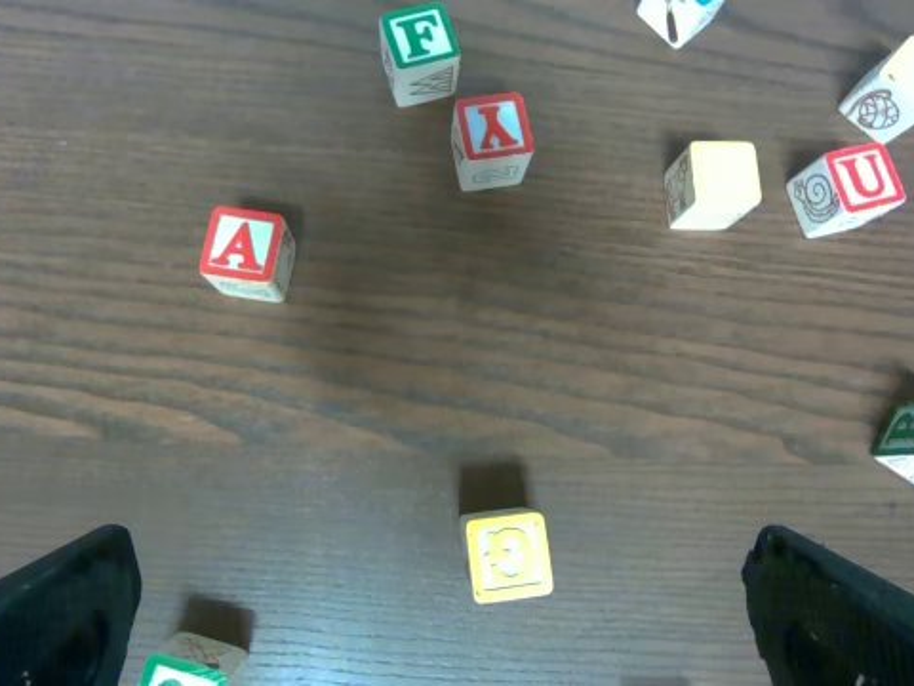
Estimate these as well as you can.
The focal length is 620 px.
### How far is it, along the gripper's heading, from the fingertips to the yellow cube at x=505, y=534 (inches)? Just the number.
4.2

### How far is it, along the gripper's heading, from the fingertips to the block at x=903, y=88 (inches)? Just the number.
9.2

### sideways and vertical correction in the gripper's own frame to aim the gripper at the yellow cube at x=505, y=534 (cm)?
2.7 to the right and 9.5 down

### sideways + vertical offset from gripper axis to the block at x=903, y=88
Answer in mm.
215 to the right and 54 up

